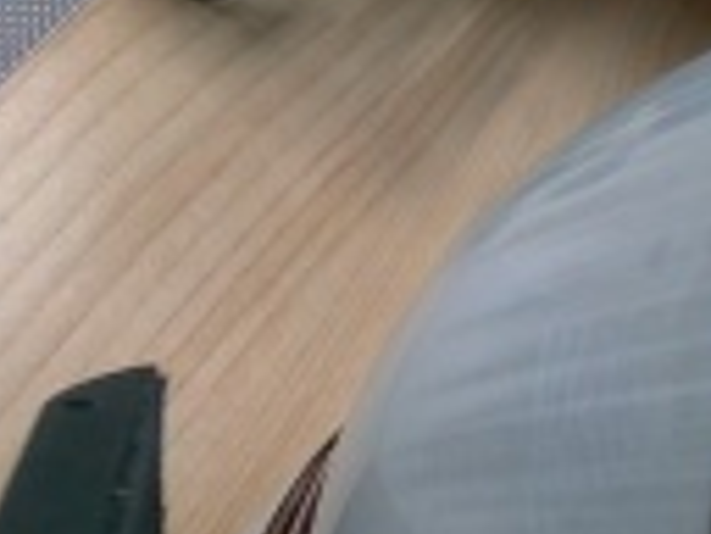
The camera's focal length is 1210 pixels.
Q: distance camera the spot at pixel column 19, row 119
A: 8.4 inches
Q: Distance of the spot at pixel column 363, row 125 from the lens?
A: 9.9 inches
Q: How far back from the lens is the spot at pixel column 541, row 141?
A: 10.8 inches
Q: Does the camera see the spot at pixel column 363, row 30 from a shorter distance than the spot at pixel column 191, row 152? Write 1 for yes and 0 for no.
A: 0
Q: Depth reading at the spot at pixel column 47, row 125?
A: 8.4 inches
